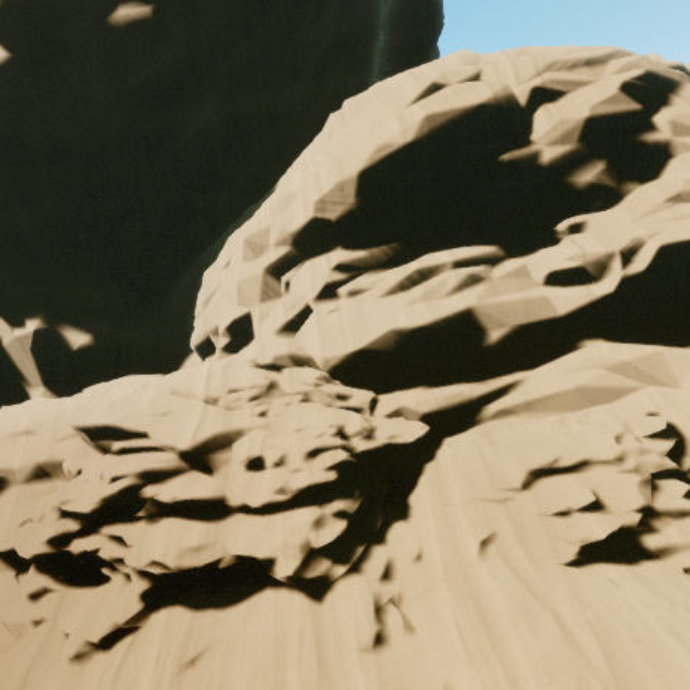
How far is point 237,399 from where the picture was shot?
12.4m

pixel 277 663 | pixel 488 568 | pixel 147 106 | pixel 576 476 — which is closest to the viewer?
pixel 277 663

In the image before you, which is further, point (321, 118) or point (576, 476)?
point (321, 118)

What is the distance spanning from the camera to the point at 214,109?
2729 centimetres

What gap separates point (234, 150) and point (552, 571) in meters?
26.8

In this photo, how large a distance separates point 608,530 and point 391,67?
1863 inches

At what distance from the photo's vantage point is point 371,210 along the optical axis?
14.9 m

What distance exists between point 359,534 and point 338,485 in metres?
1.14

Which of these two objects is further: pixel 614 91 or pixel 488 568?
pixel 614 91

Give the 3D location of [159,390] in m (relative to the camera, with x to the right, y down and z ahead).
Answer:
(-5.08, 1.27, 12.82)

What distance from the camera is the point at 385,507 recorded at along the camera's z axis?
10898 millimetres

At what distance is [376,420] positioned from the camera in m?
12.5

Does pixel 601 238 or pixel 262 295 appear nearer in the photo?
pixel 601 238

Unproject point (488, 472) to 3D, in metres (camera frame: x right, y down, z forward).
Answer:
(3.19, 2.86, 10.56)

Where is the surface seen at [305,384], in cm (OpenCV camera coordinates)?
(-109, 112, 1296)

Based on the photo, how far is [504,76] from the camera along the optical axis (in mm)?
16011

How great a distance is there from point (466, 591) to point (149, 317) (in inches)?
813

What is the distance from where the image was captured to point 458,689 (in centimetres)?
709

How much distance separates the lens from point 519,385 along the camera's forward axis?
12.9 m

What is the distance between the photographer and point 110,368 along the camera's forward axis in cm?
2152

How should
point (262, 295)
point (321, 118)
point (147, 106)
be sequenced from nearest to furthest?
point (262, 295) < point (147, 106) < point (321, 118)

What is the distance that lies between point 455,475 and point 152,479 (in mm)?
6795

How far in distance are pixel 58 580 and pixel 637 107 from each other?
1997cm
